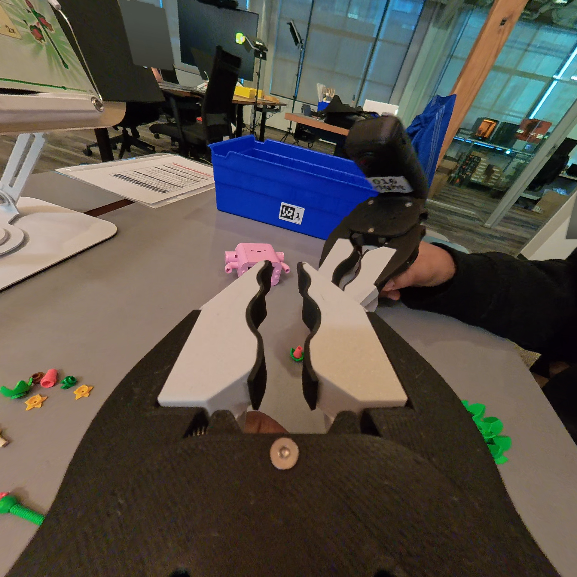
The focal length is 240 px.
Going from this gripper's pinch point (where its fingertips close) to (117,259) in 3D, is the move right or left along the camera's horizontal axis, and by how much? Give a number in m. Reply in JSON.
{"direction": "left", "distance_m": 0.197}

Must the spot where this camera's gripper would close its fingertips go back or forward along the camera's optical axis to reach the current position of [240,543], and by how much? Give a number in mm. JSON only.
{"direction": "back", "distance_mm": 113}

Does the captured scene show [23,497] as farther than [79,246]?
No

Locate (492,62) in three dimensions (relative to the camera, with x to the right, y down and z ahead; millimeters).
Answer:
(1629, -1805, 1934)

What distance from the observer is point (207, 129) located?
1857 mm

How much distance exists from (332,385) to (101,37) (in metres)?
0.409

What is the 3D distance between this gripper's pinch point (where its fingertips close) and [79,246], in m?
0.271

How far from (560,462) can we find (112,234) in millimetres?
503

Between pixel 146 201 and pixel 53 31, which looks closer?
pixel 53 31

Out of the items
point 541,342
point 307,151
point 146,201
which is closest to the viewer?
point 541,342

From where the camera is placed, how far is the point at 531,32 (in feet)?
12.941

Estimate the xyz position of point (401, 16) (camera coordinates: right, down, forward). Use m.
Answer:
(2.213, -5.356, 4.760)

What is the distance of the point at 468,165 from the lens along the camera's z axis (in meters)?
4.700

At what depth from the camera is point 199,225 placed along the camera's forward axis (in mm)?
379

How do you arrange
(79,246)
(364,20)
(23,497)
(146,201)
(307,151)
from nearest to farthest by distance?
(23,497) < (79,246) < (146,201) < (307,151) < (364,20)

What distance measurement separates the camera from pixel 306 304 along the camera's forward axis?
0.107 m

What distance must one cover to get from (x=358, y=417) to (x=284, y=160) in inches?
22.47

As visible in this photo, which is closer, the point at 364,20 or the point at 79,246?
the point at 79,246

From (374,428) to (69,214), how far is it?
43.0cm

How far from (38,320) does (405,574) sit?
0.912ft

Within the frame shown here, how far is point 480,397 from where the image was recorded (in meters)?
0.230

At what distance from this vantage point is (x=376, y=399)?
65 millimetres

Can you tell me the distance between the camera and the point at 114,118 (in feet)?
0.897

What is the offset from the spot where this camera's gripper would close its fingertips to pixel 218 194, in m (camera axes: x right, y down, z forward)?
(-0.121, -0.146, 0.262)

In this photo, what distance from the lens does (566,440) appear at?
0.699 feet

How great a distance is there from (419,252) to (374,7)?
23.991 ft

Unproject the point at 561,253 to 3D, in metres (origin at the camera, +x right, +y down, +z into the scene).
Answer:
(2.594, -0.330, 2.302)
